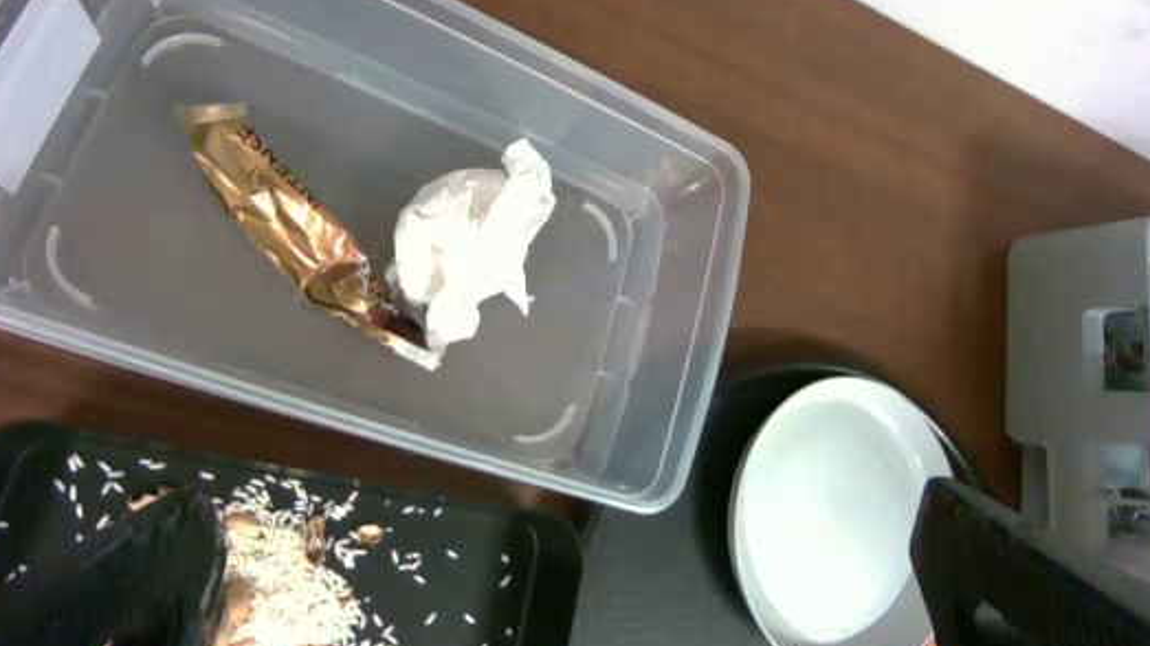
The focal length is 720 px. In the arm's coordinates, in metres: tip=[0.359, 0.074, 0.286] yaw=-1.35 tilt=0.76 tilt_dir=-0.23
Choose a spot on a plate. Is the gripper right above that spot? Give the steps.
Plate: pixel (843, 460)
Where the gripper would land: (347, 447)
Error right in the image ≈ 0.323 m
Error up in the image ≈ -0.011 m
Image right, in the arm's axes = (cos(yaw), sin(yaw)) = (cos(-1.35), sin(-1.35)) = (0.219, -0.976)
Image up, in the arm's axes = (-sin(yaw), cos(yaw)) = (0.976, 0.219)
Move = error right * image right + error up * image up = 0.323 * (0.219, -0.976) + (-0.011) * (0.976, 0.219) = (0.060, -0.318) m
Goal = tip + move = (0.359, 0.074) + (0.060, -0.318) = (0.419, -0.244) m
Length of the move = sqrt(0.060^2 + (-0.318)^2) = 0.324 m
Lined up (within 0.02 m)? 0.324 >= 0.02, so no
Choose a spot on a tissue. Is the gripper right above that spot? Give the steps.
Tissue: pixel (476, 214)
Where the gripper would land: (347, 447)
Error right in the image ≈ 0.050 m
Error up in the image ≈ 0.117 m
Image right, in the arm's axes = (cos(yaw), sin(yaw)) = (cos(-1.35), sin(-1.35)) = (0.219, -0.976)
Image up, in the arm's axes = (-sin(yaw), cos(yaw)) = (0.976, 0.219)
Move = error right * image right + error up * image up = 0.050 * (0.219, -0.976) + 0.117 * (0.976, 0.219) = (0.125, -0.023) m
Goal = tip + move = (0.359, 0.074) + (0.125, -0.023) = (0.484, 0.051) m
Length of the move = sqrt(0.125^2 + (-0.023)^2) = 0.127 m
Lined up (within 0.02 m)? 0.127 >= 0.02, so no
